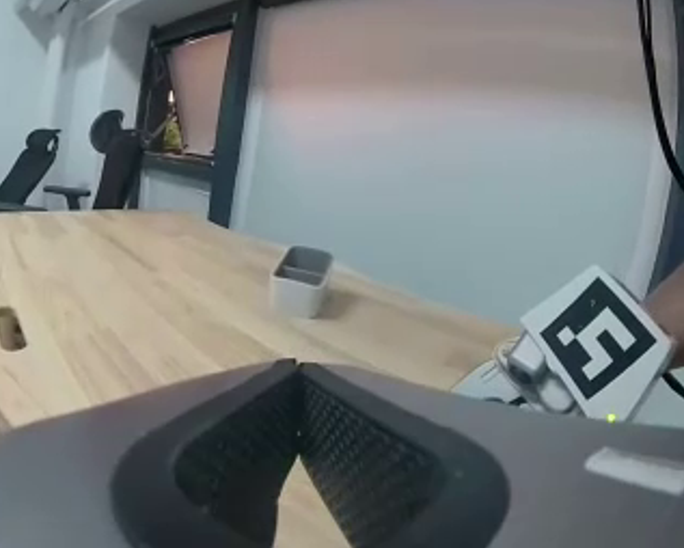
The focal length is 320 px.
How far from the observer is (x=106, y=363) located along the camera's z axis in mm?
327

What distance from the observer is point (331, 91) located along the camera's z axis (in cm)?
118.8

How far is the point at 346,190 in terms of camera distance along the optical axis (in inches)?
49.27

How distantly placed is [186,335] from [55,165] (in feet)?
8.664

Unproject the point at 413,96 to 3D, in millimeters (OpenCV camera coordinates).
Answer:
(271, -622, 1048)

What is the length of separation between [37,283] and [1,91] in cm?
277.9

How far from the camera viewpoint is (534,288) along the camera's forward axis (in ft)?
3.312

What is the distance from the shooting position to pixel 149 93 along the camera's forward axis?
67.97 inches

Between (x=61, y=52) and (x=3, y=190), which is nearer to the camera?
(x=3, y=190)

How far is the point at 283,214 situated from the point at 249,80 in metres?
0.696

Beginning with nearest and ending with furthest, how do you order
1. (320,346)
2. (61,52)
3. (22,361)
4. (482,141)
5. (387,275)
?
1. (22,361)
2. (320,346)
3. (482,141)
4. (387,275)
5. (61,52)

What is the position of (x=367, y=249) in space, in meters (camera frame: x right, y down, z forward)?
(0.100, -0.094, 1.259)

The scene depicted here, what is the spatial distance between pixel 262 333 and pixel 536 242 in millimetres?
899

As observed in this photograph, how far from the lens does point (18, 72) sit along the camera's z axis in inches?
60.05

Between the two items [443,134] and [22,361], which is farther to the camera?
[443,134]

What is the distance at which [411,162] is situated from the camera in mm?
1107

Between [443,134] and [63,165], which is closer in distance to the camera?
[443,134]

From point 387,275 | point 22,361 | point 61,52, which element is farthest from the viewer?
point 61,52

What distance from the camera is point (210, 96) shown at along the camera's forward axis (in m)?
1.601

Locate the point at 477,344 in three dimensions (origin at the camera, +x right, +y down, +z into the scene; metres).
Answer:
(0.238, 0.127, 0.573)

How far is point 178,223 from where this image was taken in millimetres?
993

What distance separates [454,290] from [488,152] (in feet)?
1.561

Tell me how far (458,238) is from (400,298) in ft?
1.569
